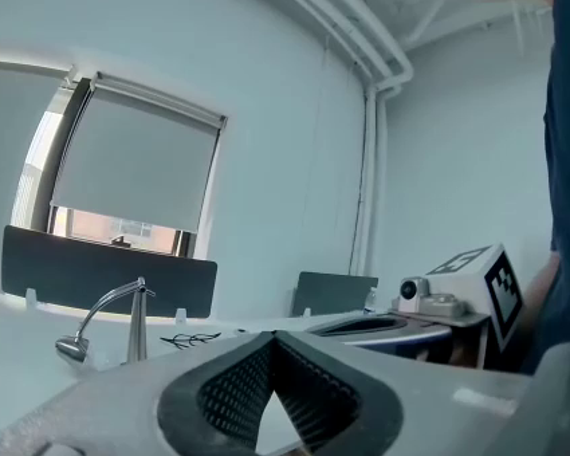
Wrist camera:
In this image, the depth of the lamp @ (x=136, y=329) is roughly 12 in.
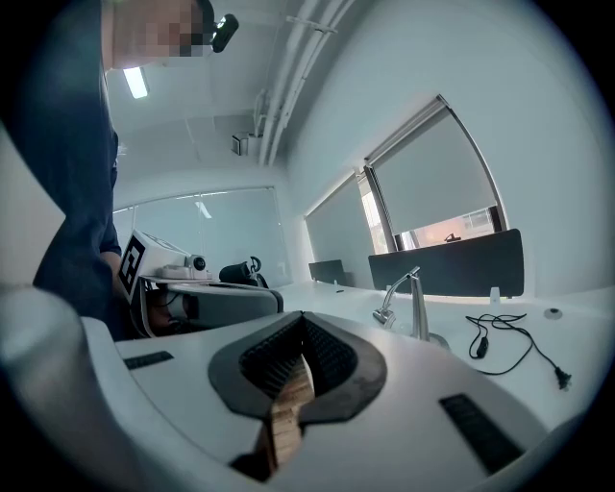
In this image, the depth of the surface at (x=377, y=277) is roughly 35 in.
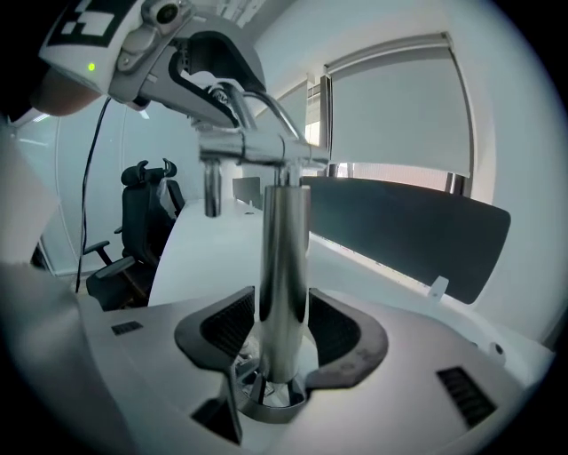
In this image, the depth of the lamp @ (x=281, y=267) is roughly 3 in.
